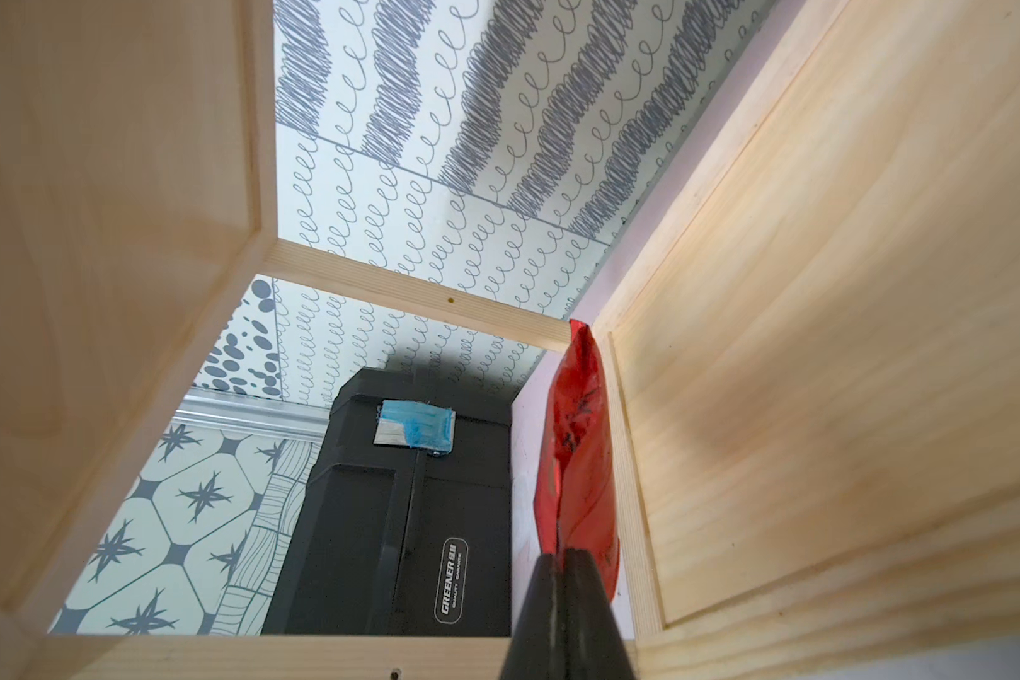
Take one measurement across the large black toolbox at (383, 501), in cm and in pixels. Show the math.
Actual size: about 17.7 cm
Edge pixels: (304, 501), (510, 503)
Apparent size = sqrt((510 - 304)^2 + (503 - 501)^2) = 206 px
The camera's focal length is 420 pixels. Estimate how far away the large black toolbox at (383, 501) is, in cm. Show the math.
Depth = focal length * actual size / apparent size = 420 * 17.7 / 206 = 36.1 cm
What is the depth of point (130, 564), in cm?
43.0
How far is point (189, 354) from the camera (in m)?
0.150
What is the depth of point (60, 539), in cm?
10.5
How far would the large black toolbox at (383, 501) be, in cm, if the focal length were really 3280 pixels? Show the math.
Depth = focal length * actual size / apparent size = 3280 * 17.7 / 206 = 281.8 cm
